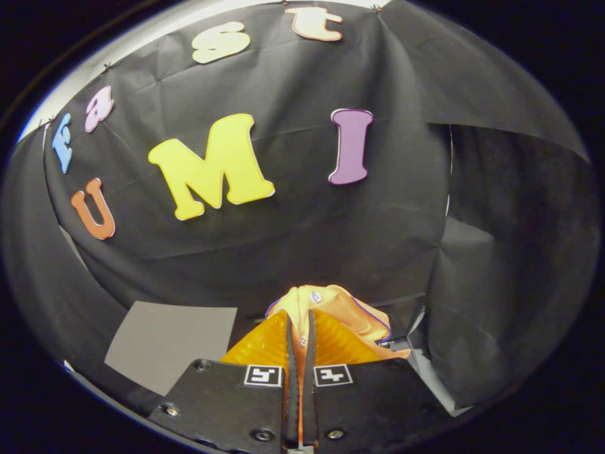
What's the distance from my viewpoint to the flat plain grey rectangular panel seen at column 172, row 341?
300 millimeters

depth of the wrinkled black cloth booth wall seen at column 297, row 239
726 millimeters

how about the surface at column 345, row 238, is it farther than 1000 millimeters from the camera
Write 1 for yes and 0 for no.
0

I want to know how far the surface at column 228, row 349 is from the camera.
299 millimeters

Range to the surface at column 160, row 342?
290 millimeters

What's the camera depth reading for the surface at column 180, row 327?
342 millimeters

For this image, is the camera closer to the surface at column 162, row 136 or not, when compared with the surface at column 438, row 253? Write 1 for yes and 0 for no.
1

